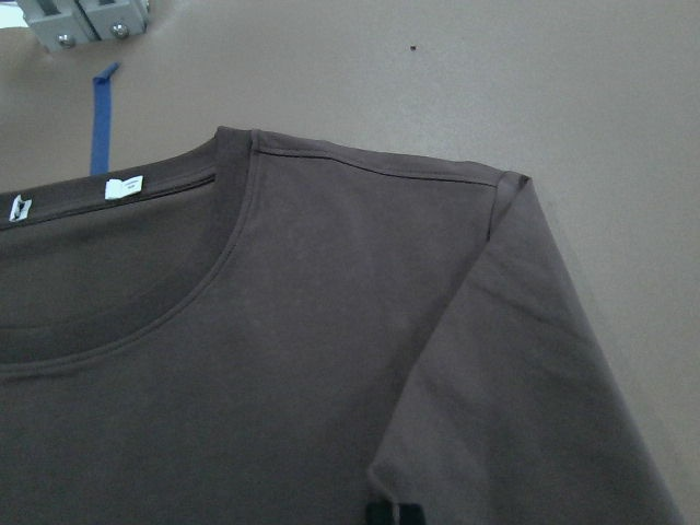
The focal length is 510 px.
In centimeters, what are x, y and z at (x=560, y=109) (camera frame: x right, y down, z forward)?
(11.4, -8.2, 27.6)

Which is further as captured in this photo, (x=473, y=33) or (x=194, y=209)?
(x=473, y=33)

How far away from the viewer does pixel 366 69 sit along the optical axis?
0.297 meters

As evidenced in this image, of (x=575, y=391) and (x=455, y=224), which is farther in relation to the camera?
(x=455, y=224)

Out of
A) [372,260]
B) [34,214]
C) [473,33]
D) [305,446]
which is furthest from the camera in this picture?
[473,33]

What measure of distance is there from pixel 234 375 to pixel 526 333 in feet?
0.422

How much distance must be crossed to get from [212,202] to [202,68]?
98 mm

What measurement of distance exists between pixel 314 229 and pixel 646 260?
0.515 ft

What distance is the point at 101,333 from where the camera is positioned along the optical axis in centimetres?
23.0

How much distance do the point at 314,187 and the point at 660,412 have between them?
0.184 metres

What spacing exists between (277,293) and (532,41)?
0.700 ft

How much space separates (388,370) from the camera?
0.714 ft

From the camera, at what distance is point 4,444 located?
8.32 inches

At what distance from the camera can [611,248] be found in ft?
0.780

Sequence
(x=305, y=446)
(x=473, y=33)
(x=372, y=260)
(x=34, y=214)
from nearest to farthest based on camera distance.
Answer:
1. (x=305, y=446)
2. (x=372, y=260)
3. (x=34, y=214)
4. (x=473, y=33)

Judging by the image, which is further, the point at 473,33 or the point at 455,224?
the point at 473,33

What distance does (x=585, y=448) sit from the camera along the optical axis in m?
0.198

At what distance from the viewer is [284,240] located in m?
0.249

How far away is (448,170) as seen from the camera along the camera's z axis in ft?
0.859

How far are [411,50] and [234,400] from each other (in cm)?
22.0

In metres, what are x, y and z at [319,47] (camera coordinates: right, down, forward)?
(-0.019, -0.129, 0.307)

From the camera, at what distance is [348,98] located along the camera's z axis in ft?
0.942

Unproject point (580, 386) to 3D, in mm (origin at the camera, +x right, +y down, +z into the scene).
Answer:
(95, 52, 209)
